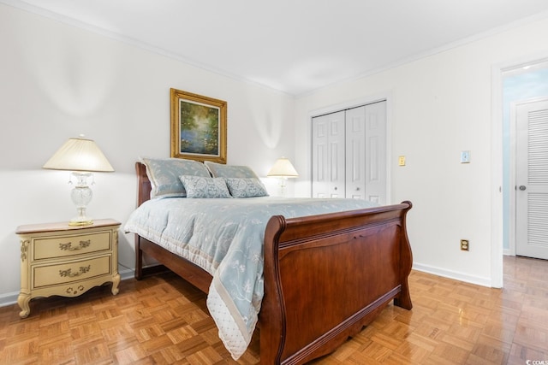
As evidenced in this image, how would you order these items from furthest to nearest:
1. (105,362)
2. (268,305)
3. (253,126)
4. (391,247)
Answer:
(253,126), (391,247), (105,362), (268,305)

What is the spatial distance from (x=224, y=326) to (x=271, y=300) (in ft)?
0.71

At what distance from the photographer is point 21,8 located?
209 cm

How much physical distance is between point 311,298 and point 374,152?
8.29 feet

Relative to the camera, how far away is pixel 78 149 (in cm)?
204

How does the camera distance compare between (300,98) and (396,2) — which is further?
(300,98)

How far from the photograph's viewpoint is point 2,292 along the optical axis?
2.02 meters

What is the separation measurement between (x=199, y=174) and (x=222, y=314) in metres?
1.81

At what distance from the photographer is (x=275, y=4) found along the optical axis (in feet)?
6.90

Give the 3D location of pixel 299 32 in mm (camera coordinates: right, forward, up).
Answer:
(243, 2500, 1444)

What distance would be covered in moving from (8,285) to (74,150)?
3.90 ft

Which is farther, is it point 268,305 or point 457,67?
point 457,67

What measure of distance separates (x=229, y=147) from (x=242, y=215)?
229cm

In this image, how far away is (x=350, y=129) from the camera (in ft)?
11.8

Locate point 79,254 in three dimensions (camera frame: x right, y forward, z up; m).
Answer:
(-1.51, 2.01, -0.56)

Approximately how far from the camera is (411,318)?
181cm

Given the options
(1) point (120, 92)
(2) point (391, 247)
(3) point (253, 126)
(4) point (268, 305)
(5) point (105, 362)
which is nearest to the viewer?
(4) point (268, 305)

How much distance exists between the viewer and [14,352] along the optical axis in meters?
1.43

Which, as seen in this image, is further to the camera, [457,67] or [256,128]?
[256,128]

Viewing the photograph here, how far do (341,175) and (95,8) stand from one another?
3.21 metres

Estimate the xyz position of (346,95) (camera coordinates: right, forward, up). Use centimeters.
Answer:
(101, 362, 122)

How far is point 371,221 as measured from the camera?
1.68 m

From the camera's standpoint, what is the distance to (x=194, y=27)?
244cm
